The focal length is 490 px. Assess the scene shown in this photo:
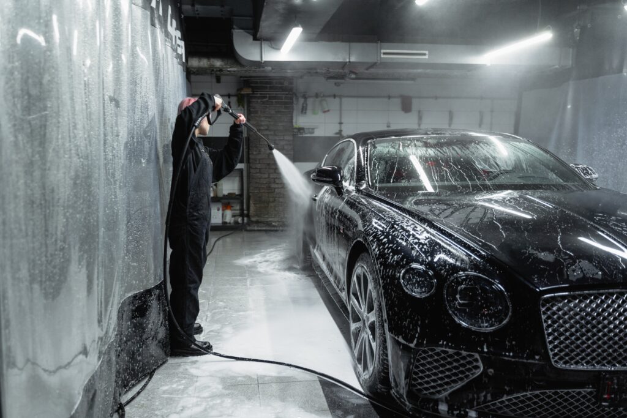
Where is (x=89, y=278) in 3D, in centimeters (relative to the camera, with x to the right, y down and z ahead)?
(-87, 27, 189)

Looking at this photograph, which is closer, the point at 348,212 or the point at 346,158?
the point at 348,212

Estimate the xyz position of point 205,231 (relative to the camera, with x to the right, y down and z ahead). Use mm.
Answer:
(-701, 147, 3162)

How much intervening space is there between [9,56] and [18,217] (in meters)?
0.45

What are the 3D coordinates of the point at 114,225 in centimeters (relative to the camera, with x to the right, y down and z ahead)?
(-91, 8, 224)

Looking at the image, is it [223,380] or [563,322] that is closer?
[563,322]

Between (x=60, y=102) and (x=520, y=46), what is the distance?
6.82 m

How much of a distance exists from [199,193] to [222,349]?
1.05 meters

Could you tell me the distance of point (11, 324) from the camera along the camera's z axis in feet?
4.44

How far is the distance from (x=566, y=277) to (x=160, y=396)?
2.07 m

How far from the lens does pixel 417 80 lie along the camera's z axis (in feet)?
31.3

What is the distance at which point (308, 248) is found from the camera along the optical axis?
17.0 feet

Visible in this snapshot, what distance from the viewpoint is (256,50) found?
283 inches

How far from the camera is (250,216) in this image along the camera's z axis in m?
9.03

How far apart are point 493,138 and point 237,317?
7.79 feet

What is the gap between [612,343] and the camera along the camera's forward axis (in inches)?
70.8

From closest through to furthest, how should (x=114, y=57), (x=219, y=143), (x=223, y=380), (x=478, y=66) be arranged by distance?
(x=114, y=57) → (x=223, y=380) → (x=478, y=66) → (x=219, y=143)

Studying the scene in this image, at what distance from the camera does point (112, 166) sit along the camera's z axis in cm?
221

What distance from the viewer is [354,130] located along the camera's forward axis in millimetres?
9461

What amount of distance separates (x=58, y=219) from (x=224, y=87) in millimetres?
7753

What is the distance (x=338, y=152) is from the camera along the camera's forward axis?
4.38 meters

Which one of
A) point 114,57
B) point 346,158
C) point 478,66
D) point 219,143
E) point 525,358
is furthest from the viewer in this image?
point 219,143

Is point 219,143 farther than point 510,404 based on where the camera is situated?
Yes
